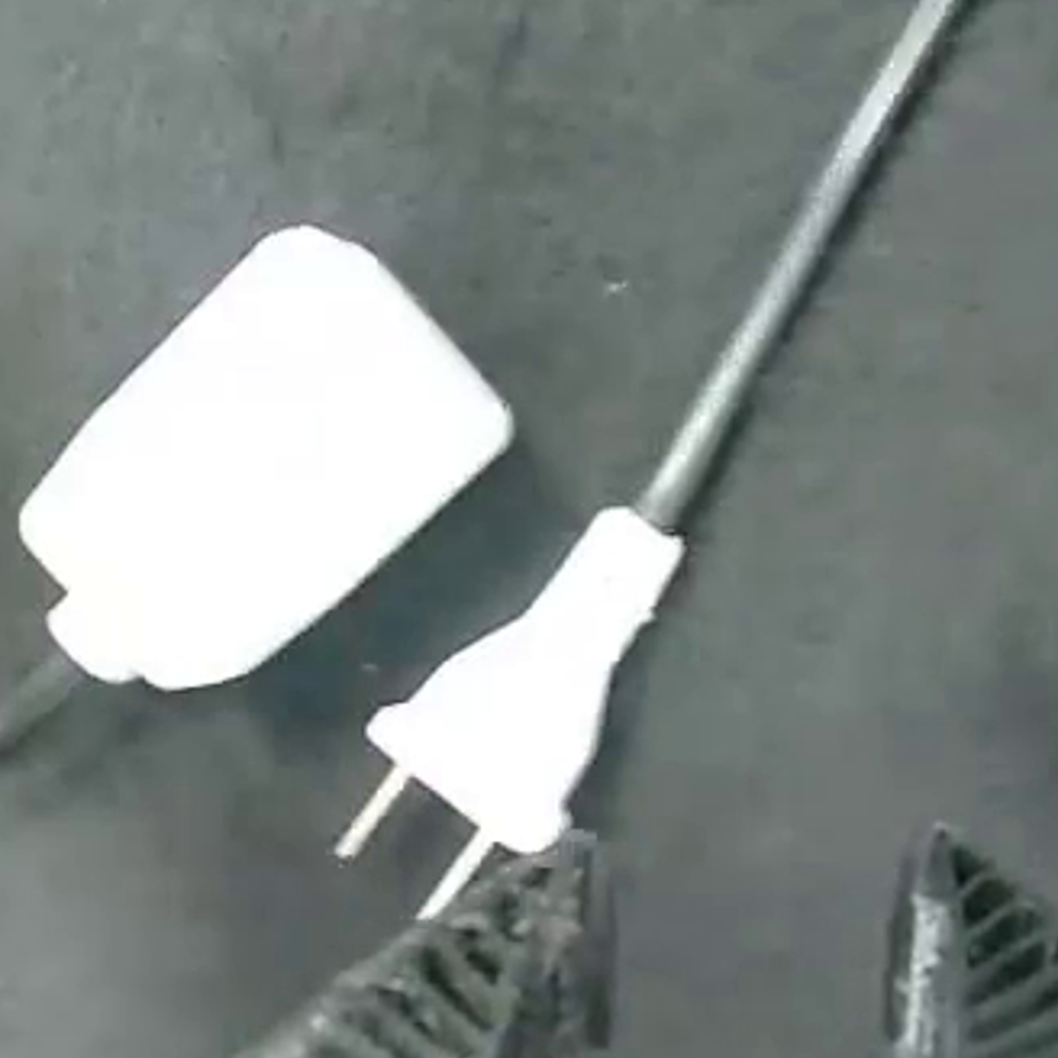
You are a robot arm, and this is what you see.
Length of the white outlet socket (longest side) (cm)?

It's about 5.6 centimeters long.

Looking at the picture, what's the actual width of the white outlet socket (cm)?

3.3 centimeters, roughly.

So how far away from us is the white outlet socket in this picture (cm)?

15.7 centimeters or so.

